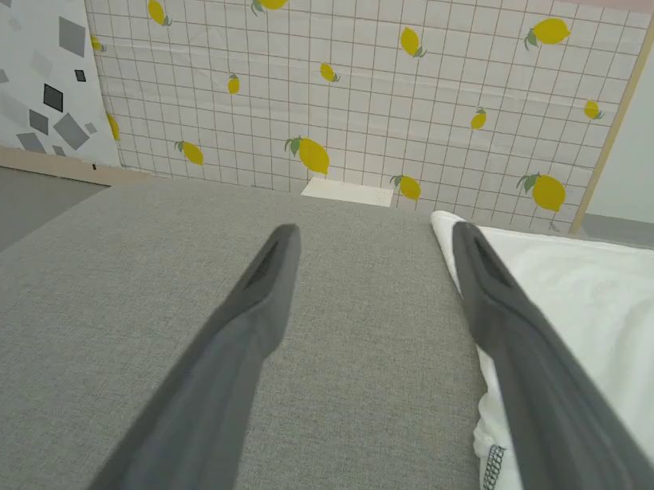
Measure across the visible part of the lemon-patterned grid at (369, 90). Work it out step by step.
Physical span: about 124.7 cm
Endpoints: (98, 55), (611, 123)
Apparent span = sqrt((611 - 98)^2 + (123 - 55)^2) = 517 px
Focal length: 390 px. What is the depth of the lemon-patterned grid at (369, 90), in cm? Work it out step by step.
Distance from the camera = focal length * physical span / apparent span = 390 * 124.7 / 517 = 94.1 cm
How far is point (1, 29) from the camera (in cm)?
97.5
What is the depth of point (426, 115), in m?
0.922
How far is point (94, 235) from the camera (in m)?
0.406
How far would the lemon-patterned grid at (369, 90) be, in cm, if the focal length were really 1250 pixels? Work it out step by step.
Distance from the camera = focal length * physical span / apparent span = 1250 * 124.7 / 517 = 301.5 cm
